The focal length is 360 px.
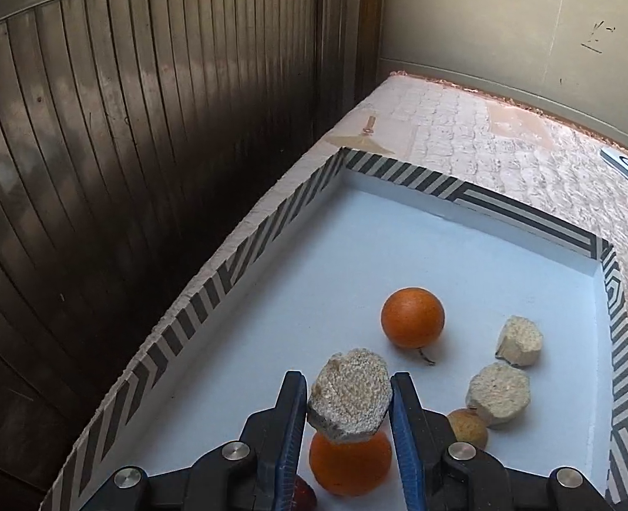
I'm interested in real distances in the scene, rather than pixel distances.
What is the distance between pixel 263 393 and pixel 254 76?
0.40 metres

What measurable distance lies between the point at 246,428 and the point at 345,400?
3.2 centimetres

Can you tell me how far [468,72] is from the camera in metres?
0.68

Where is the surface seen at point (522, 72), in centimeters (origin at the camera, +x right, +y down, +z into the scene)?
(44.1, -42.0, 62.8)

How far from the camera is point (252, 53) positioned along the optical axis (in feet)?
1.32

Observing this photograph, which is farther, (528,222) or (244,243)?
(528,222)

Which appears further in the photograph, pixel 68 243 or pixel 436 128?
pixel 436 128

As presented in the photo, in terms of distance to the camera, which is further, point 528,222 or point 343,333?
point 528,222

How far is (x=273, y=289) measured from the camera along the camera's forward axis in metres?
0.22

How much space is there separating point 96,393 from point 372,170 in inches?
12.35

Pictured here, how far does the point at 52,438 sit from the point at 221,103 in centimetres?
37.8

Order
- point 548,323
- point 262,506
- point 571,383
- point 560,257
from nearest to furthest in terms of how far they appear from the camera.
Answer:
point 262,506, point 571,383, point 548,323, point 560,257

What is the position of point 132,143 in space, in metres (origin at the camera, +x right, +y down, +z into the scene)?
(-0.157, -0.100, 0.276)

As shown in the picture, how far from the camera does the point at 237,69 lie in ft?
1.27

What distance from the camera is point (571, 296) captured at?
209 millimetres

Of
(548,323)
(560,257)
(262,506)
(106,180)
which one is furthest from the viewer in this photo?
(106,180)

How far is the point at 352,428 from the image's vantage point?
98mm

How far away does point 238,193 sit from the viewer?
47.4 centimetres

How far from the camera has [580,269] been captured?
22.5 cm

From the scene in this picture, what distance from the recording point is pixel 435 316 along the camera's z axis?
6.64 inches

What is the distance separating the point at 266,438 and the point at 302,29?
22.98 inches

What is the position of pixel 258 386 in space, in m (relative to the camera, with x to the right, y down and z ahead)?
(-0.028, 0.064, 0.171)

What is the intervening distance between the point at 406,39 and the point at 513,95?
268mm
